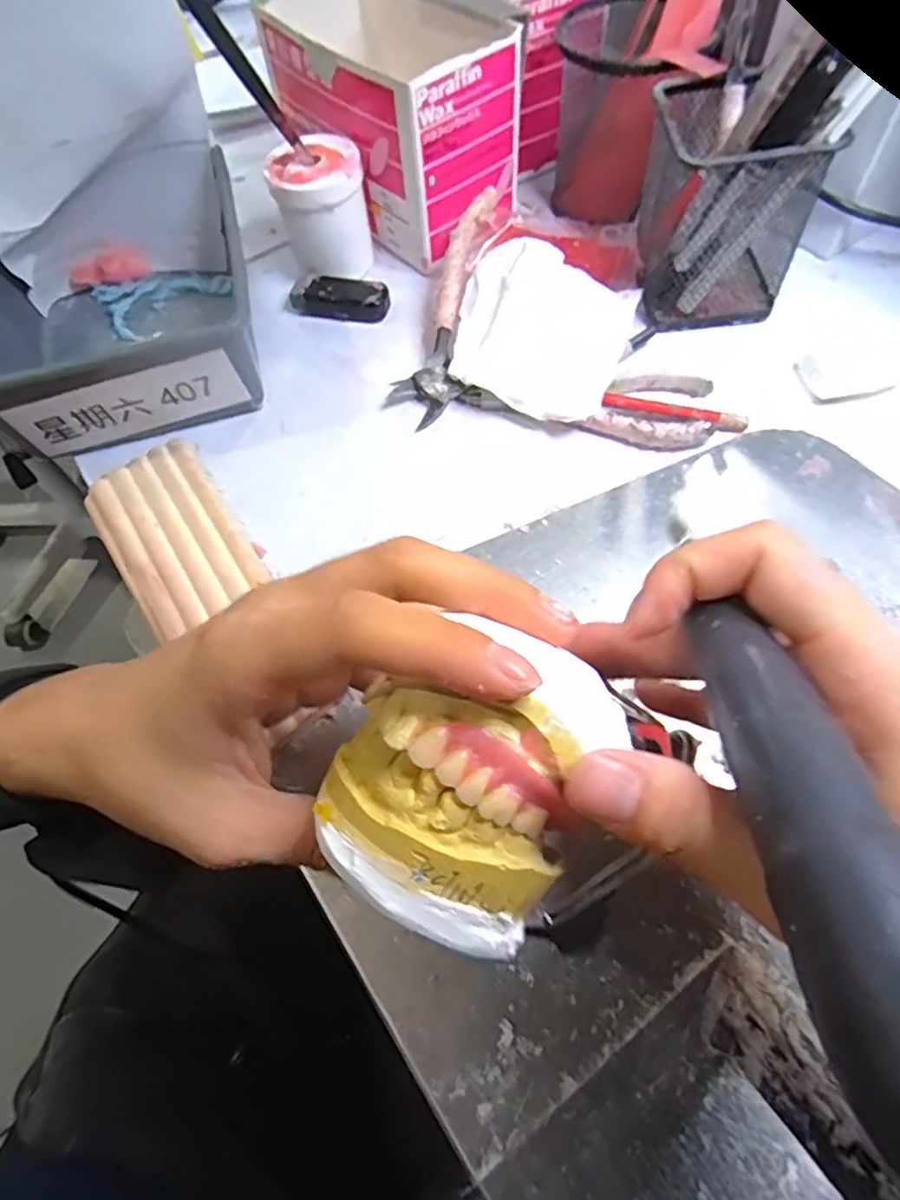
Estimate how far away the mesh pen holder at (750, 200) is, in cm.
34.9
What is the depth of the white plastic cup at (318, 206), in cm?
39.3
